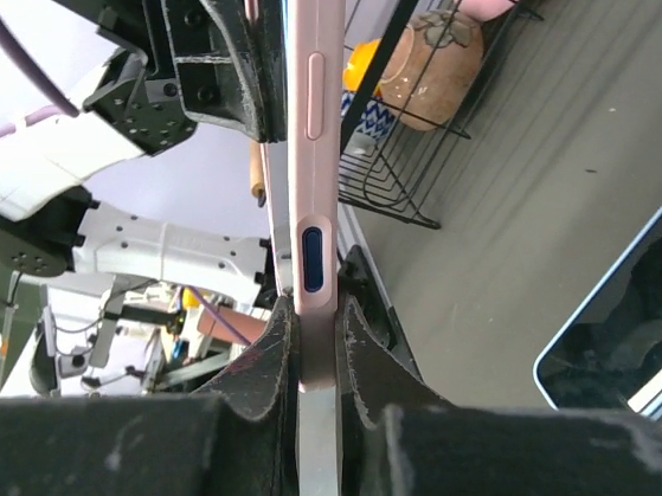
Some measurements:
> Estimate the real-world distance between pixel (15, 226) and pixel (95, 171). Answer in a sentence.
The distance of pixel (15, 226) from pixel (95, 171) is about 120 millimeters.
> depth of pixel (36, 199)
Answer in a sentence.
Seen from the camera, pixel (36, 199) lies at a depth of 404 millimeters.
> Pick the farther one: pixel (104, 30) or pixel (416, 23). Answer in a sentence.
In this photo, of pixel (104, 30) and pixel (416, 23), the more distant one is pixel (416, 23).
> Given pixel (200, 96) and pixel (15, 226), return the one closer to the camera. Answer in a sentence.
For pixel (200, 96) versus pixel (15, 226), closer to the camera is pixel (200, 96).
> depth from camera for pixel (95, 171)
Answer in a sentence.
The camera is separated from pixel (95, 171) by 376 millimeters.
> Find the depth of pixel (629, 160). Answer in a sentence.
The camera's distance to pixel (629, 160) comes out to 308 millimeters.
